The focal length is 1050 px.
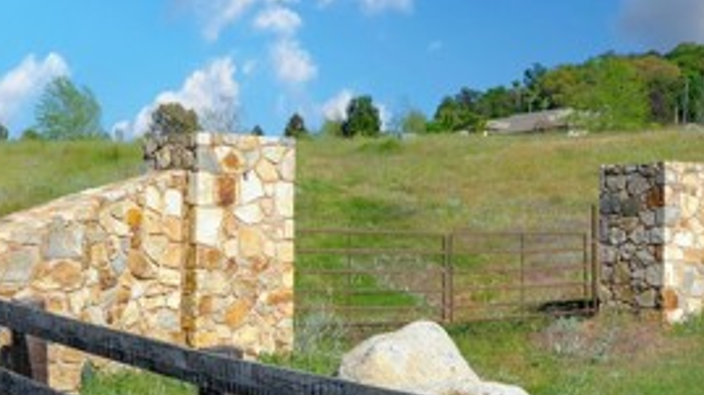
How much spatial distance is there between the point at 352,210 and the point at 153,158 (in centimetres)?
1849

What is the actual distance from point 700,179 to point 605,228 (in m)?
1.86

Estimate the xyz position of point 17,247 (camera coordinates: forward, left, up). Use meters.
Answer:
(8.97, 2.82, -0.43)

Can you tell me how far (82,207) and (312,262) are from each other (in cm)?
1371

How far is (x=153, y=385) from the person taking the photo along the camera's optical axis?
987cm

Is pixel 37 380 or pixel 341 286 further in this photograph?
pixel 341 286

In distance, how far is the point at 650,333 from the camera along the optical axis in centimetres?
1682

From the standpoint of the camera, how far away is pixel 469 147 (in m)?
49.0

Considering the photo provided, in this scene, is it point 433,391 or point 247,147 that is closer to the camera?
point 433,391

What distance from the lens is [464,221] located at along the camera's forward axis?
28959 millimetres

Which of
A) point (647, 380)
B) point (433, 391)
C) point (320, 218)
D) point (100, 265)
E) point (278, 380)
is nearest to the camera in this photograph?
point (278, 380)

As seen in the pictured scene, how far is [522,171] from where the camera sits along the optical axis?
130 feet

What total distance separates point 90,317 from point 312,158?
116ft

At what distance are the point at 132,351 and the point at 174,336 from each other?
5888 mm

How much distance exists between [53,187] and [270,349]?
24.3 meters

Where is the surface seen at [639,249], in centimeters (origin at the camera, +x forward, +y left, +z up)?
(1822, -503, -92)

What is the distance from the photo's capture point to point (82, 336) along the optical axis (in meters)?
6.48

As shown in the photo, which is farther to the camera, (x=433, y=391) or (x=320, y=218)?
(x=320, y=218)

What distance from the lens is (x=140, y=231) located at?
1124 cm

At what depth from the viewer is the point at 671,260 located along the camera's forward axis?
17774 mm

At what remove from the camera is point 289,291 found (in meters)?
12.6

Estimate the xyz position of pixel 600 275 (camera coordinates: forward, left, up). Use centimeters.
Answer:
(1913, -456, -145)

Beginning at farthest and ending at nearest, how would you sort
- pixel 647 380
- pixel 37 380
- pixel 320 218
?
pixel 320 218
pixel 647 380
pixel 37 380
